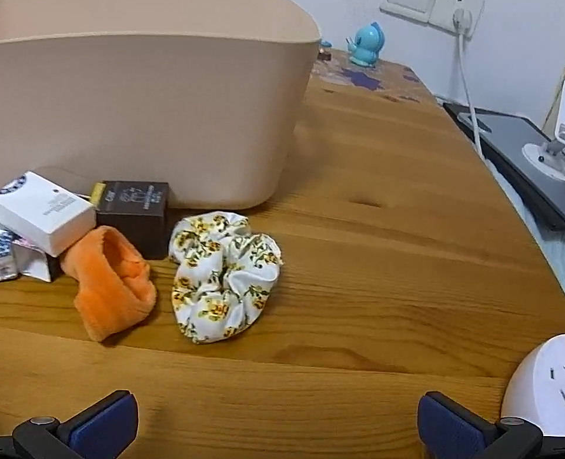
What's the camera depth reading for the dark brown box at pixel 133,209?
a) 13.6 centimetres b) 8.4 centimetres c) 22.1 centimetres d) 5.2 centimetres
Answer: c) 22.1 centimetres
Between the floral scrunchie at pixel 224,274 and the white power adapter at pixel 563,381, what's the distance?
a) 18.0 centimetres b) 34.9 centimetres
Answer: a) 18.0 centimetres
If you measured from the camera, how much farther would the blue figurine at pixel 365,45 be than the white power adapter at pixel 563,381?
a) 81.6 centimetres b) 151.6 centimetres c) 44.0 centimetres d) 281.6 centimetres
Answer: c) 44.0 centimetres
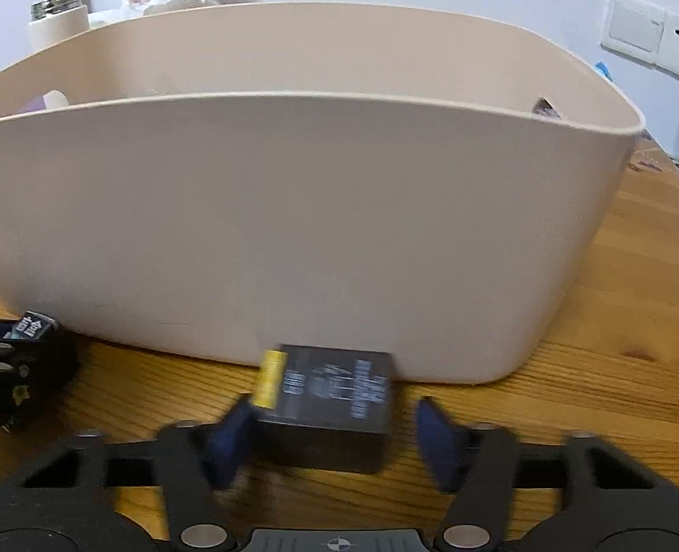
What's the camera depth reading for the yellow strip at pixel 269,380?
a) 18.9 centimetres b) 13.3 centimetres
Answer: b) 13.3 centimetres
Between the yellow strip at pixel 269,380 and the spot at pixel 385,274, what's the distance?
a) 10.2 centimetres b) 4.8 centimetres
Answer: b) 4.8 centimetres
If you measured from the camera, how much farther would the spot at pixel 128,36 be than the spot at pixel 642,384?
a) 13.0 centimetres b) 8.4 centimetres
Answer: b) 8.4 centimetres
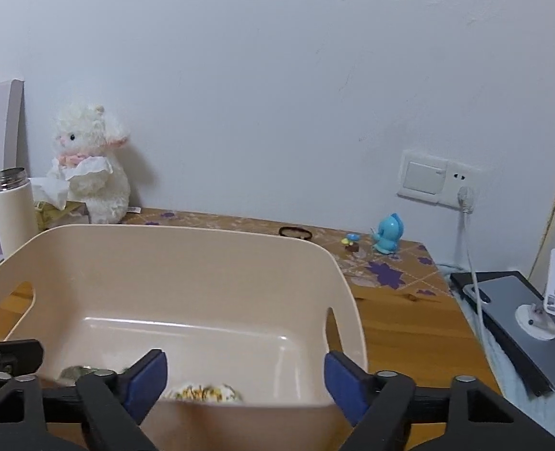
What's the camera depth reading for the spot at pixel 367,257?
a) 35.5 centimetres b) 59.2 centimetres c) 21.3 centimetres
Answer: b) 59.2 centimetres
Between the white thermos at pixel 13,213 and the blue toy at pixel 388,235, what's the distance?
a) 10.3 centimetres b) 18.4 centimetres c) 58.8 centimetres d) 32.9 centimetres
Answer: c) 58.8 centimetres
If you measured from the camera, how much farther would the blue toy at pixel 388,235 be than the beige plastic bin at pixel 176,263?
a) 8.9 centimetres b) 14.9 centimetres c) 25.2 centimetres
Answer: c) 25.2 centimetres
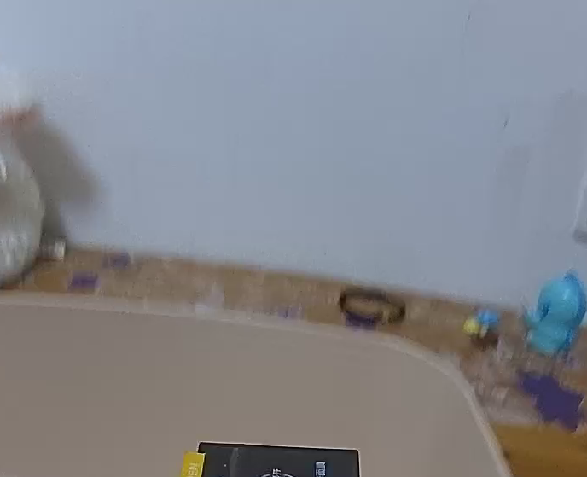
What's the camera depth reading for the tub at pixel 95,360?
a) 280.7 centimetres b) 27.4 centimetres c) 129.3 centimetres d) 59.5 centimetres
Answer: b) 27.4 centimetres
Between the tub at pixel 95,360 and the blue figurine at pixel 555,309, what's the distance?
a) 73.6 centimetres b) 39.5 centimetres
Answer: b) 39.5 centimetres
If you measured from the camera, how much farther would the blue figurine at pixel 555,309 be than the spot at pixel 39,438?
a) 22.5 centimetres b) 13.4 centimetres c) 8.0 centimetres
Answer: a) 22.5 centimetres
